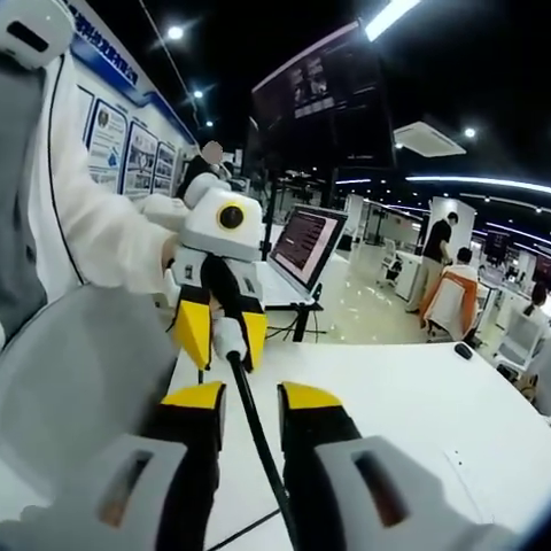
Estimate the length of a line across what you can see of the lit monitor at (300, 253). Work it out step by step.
True span: about 23.5 cm
Edge pixels: (288, 279), (321, 209)
Span in pixels = sqrt((321 - 288)^2 + (279 - 209)^2) = 77 px
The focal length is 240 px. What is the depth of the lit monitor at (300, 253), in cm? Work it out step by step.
Distance = focal length * true span / span in pixels = 240 * 23.5 / 77 = 73.2 cm
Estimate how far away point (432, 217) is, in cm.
487.2
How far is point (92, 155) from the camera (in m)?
1.443
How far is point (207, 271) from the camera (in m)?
0.225
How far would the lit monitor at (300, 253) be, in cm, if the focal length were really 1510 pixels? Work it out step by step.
Distance = focal length * true span / span in pixels = 1510 * 23.5 / 77 = 460.8 cm
